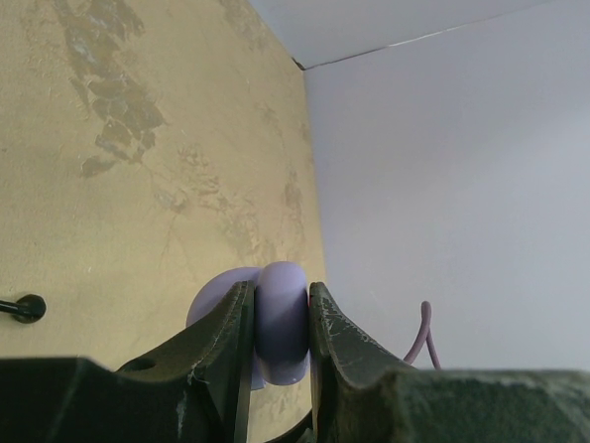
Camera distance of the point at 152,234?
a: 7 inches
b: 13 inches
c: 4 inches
b
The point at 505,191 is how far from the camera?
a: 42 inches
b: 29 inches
b
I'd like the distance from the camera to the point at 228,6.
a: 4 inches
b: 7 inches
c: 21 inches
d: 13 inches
c
